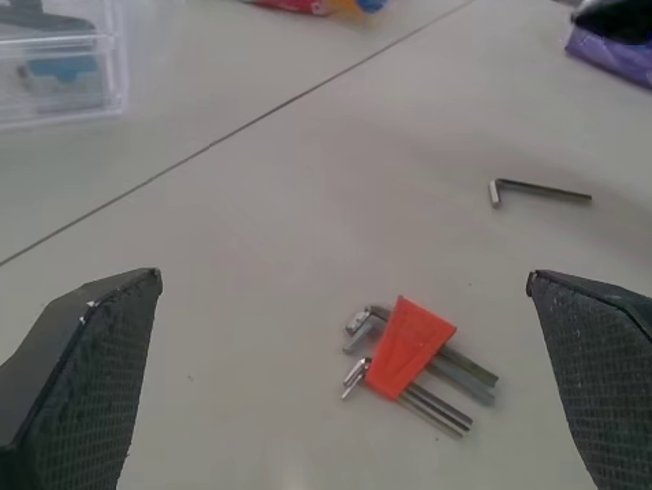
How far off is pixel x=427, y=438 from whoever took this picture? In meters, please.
0.213
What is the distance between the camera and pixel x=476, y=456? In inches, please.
8.3
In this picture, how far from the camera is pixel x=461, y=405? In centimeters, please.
22.7
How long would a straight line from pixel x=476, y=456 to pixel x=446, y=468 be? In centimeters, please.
1.4
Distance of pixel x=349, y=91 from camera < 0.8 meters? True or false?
true
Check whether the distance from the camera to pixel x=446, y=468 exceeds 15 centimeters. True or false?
true
